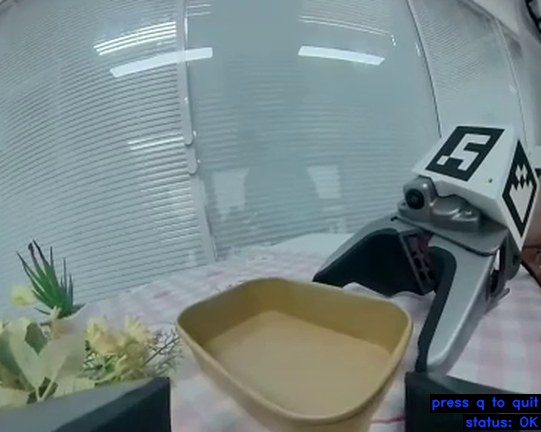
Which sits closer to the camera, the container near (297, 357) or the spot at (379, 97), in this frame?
container near (297, 357)
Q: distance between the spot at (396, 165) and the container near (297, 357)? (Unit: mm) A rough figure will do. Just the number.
966
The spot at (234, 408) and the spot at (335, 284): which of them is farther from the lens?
spot at (335, 284)
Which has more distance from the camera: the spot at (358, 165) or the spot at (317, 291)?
spot at (358, 165)
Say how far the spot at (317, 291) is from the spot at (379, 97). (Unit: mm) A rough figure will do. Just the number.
998
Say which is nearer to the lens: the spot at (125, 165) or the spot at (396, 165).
spot at (125, 165)
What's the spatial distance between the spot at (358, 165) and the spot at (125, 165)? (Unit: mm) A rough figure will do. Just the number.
851
